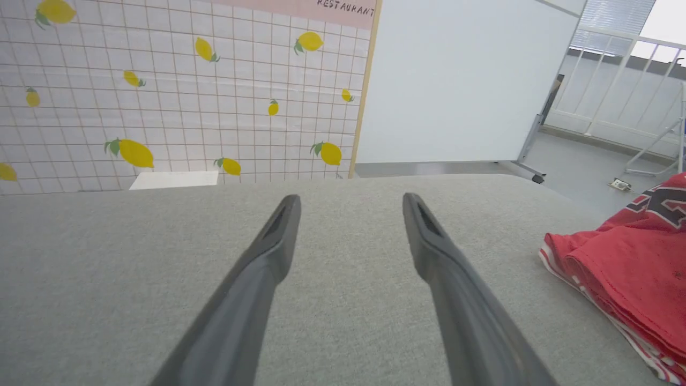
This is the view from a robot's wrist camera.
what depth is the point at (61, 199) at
11.7 inches

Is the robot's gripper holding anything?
No, it's empty.

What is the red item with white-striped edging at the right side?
It is a piece of red fabric, probably a garment.

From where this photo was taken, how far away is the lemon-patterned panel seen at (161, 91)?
27.1 inches

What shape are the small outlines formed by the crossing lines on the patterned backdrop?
Small squares

